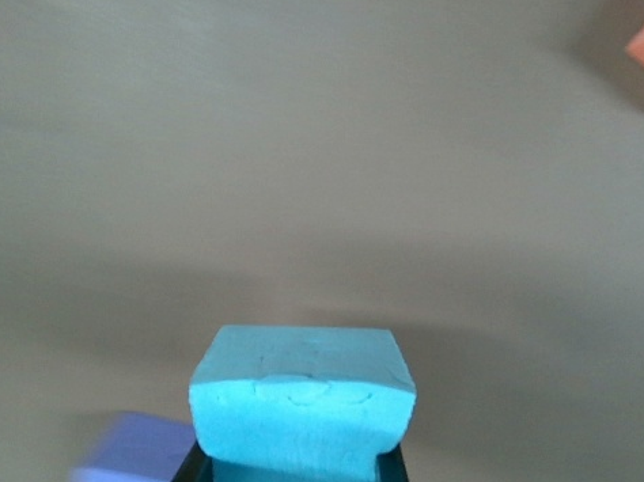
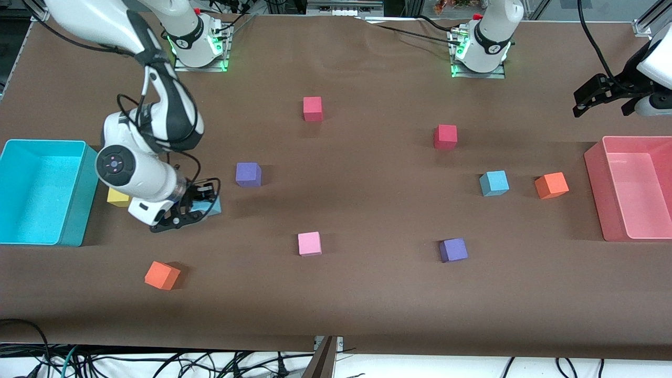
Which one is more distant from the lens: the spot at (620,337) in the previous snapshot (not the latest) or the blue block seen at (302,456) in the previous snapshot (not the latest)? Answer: spot at (620,337) in the previous snapshot (not the latest)
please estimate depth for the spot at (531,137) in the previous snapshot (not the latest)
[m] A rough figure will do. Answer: 0.28
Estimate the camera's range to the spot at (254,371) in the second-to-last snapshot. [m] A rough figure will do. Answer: 0.14
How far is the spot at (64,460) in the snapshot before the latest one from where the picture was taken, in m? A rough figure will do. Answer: 0.33
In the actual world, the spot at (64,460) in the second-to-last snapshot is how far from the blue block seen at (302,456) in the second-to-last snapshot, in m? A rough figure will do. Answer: 0.27
